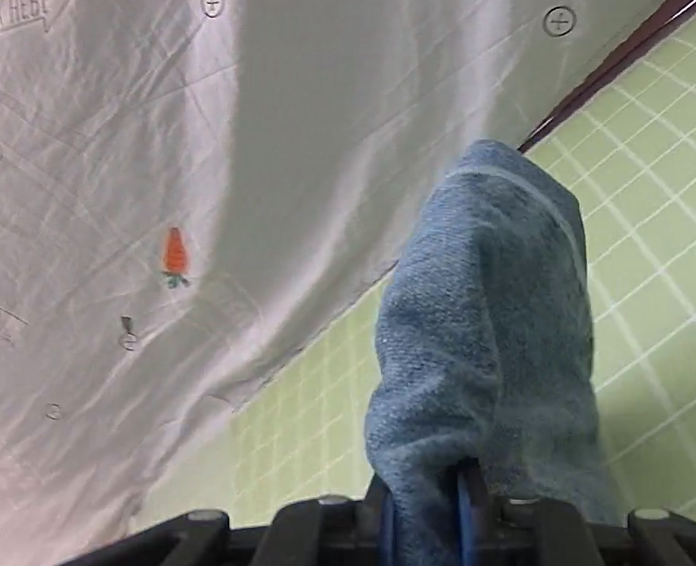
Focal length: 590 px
Euclidean the spot at (183, 312)–the crinkled white printed sheet at (62, 54) (cm): 31.0
